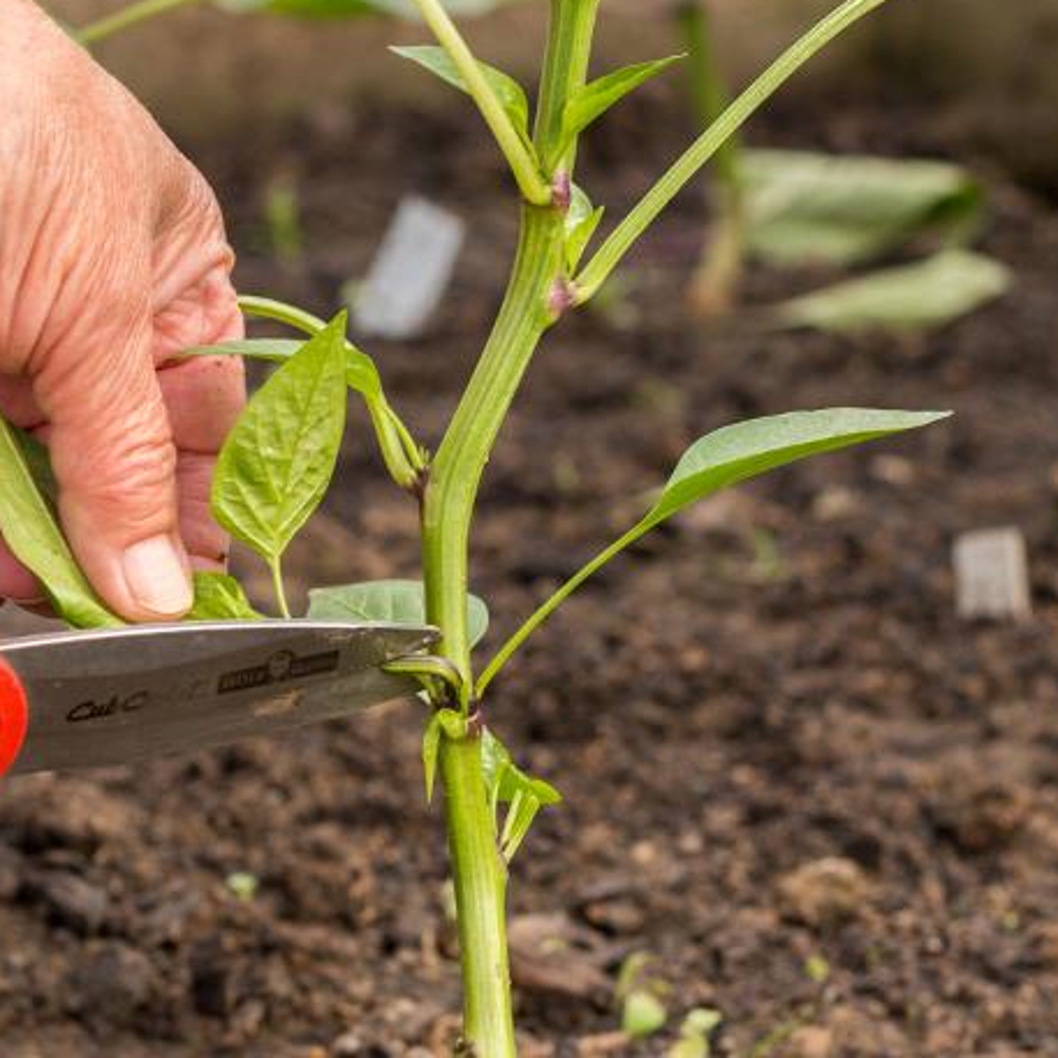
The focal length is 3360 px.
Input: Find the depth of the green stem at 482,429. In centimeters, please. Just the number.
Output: 61.1
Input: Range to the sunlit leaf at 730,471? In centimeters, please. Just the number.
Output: 59.3
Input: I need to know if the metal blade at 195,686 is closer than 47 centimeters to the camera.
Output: No.
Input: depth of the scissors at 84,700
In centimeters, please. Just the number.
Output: 61.3
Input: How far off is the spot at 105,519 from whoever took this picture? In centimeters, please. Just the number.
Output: 63.7
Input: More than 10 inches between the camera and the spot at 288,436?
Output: Yes.
